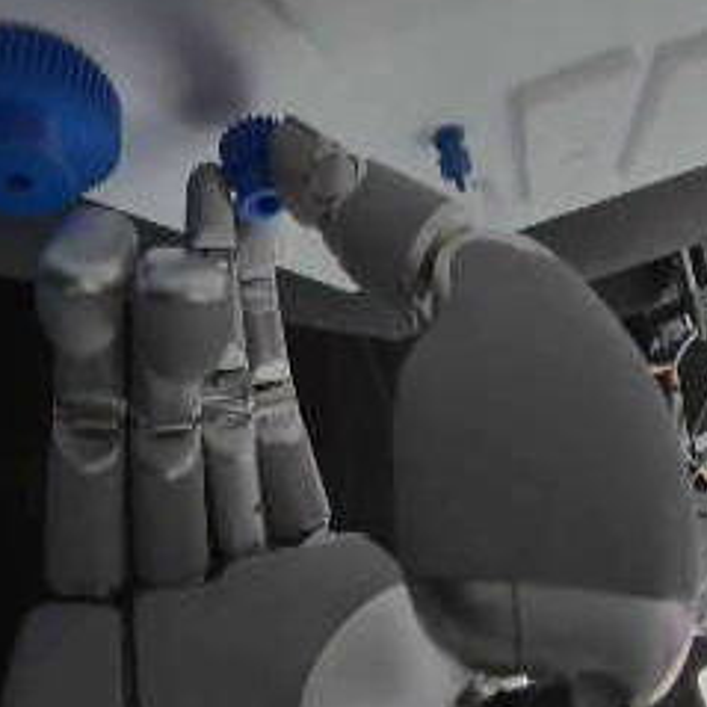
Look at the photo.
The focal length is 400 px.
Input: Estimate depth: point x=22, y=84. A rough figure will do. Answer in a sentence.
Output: It's roughly 6 centimetres from the lens.
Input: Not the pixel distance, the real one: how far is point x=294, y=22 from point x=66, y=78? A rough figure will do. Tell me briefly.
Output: Roughly 6 centimetres.
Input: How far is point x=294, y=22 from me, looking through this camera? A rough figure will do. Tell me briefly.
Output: 9 centimetres from the camera.
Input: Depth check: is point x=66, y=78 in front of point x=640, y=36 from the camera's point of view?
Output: yep
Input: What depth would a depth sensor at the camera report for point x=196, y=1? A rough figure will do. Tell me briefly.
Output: Close to 7 centimetres.
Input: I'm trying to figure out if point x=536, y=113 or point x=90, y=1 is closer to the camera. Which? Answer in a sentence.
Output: The closer one is point x=90, y=1.
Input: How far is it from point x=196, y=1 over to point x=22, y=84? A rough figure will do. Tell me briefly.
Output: Best guess: 5 centimetres.
